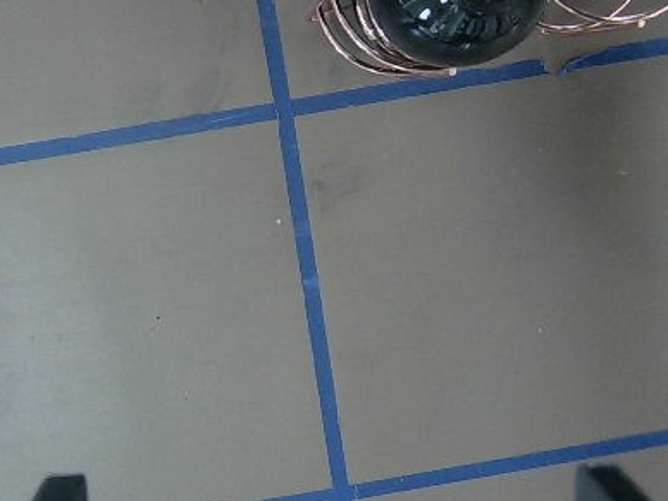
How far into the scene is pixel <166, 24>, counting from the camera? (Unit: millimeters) Somewhere near 436 millimeters.
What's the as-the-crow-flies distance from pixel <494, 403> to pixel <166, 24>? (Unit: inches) Around 11.8 inches.
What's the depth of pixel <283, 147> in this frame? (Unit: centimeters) The depth is 45.8 centimeters.
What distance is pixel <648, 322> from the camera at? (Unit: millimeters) Maybe 505 millimeters.
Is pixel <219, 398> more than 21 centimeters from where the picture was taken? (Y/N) Y
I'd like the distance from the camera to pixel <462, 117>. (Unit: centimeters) I'd say 46.6 centimeters.
